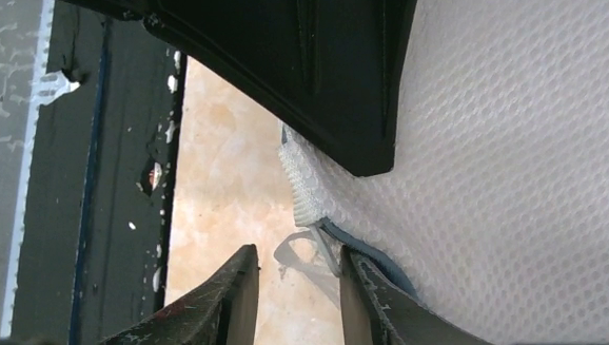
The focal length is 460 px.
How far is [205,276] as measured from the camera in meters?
0.270

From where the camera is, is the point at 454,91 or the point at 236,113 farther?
the point at 236,113

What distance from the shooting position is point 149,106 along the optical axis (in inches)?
11.95

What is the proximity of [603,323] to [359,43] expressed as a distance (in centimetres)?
11.9

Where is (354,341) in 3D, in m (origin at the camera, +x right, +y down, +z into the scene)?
(0.012, 0.042, 0.111)

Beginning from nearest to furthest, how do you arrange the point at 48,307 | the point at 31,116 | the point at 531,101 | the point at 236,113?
1. the point at 531,101
2. the point at 236,113
3. the point at 48,307
4. the point at 31,116

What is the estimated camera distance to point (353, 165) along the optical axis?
135mm

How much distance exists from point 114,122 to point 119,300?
11.7cm

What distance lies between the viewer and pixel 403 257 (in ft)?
0.462

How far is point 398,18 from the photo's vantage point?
112mm

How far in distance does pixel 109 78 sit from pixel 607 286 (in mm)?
308

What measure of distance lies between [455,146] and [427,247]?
32 mm

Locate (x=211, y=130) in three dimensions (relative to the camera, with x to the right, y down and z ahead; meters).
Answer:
(-0.058, -0.026, 0.285)

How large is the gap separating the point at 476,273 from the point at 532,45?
0.228ft

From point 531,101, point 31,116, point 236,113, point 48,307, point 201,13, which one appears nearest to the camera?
point 201,13

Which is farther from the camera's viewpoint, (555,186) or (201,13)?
(555,186)

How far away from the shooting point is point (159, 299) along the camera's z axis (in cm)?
27.9

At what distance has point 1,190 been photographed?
0.336 m

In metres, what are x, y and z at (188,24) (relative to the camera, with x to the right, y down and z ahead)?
(-0.025, -0.031, 0.099)

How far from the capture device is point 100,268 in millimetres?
297

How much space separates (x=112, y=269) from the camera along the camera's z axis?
0.961ft
